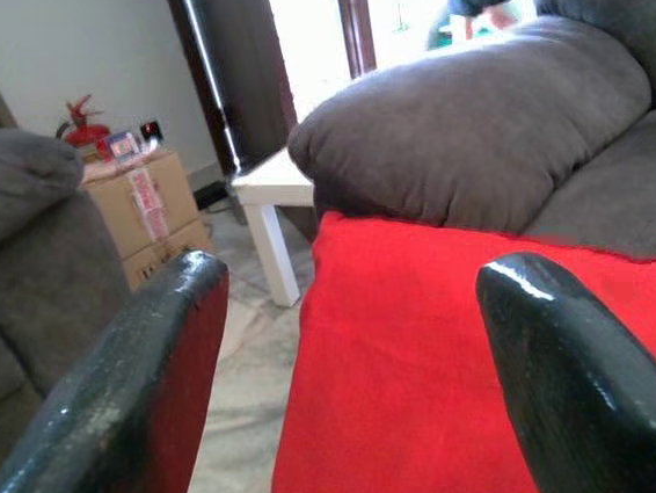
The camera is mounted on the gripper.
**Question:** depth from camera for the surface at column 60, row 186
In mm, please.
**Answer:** The depth is 746mm.

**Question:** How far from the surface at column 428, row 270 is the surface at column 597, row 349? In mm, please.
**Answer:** Straight line: 335mm.

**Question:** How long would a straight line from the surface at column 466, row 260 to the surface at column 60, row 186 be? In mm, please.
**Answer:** They're about 662mm apart.

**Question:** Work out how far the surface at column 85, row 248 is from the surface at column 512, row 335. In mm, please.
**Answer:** Best guess: 847mm.

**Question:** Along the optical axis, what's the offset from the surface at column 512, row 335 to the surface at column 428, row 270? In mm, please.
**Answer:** It's 311mm deeper.

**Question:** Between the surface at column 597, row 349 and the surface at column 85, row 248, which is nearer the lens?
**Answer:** It looks like the surface at column 597, row 349 is nearer.

